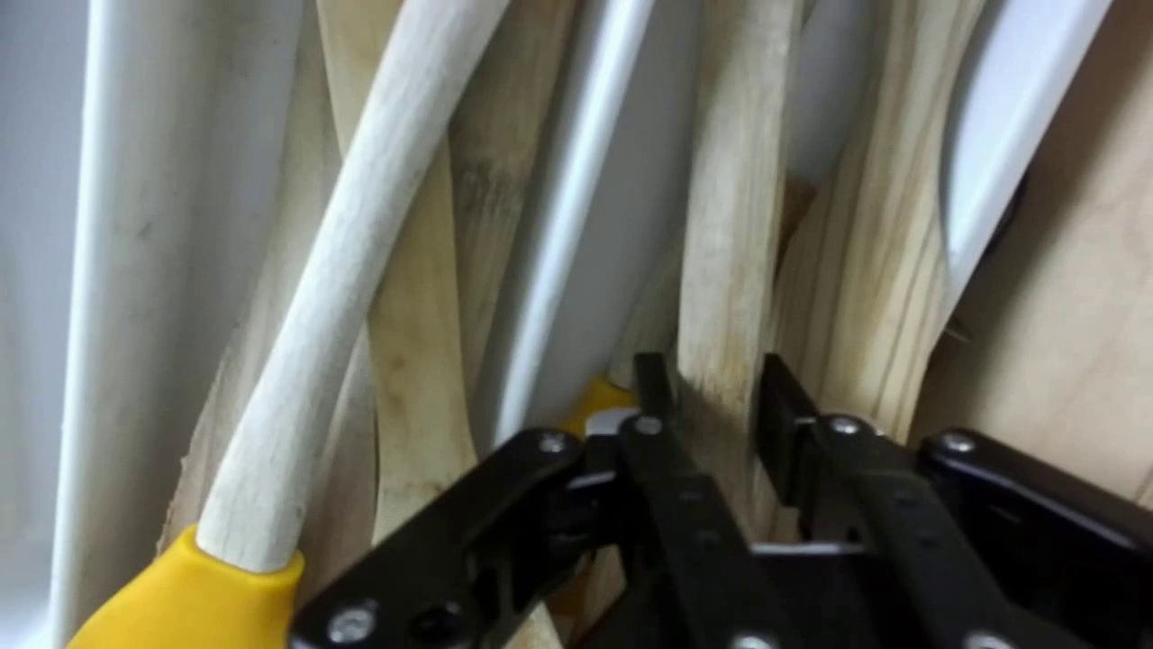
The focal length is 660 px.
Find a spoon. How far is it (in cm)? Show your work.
Pixel: (735, 207)
Edges: (681, 265), (774, 270)
Apparent size = sqrt((774 - 681)^2 + (270 - 265)^2) = 93 px
Physical size ≈ 2.1 cm
Distance from the camera = focal length * physical size / apparent size = 660 * 2.1 / 93 = 14.9 cm
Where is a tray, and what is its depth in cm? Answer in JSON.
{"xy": [562, 242], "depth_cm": 14.9}
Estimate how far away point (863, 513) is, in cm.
9.7
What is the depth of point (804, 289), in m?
0.175
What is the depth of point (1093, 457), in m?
0.151
